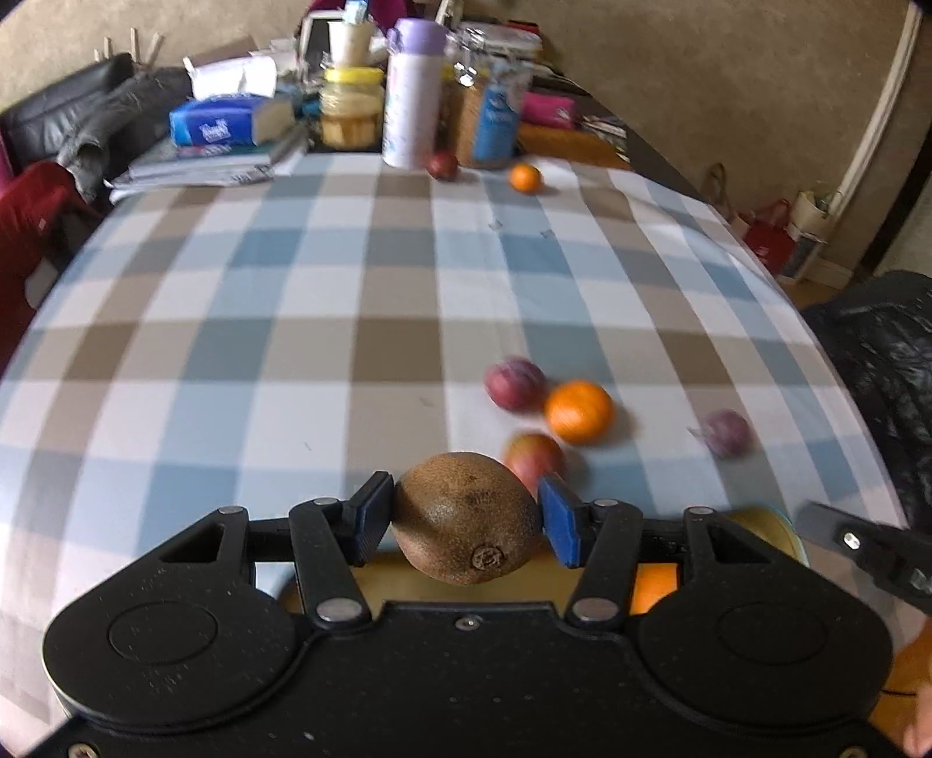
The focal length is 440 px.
- width of the brown kiwi seen at (464,519) in scene: 1.8 in.
- farther one between the brown kiwi seen at (464,519) and the bright orange seen at (581,409): The bright orange.
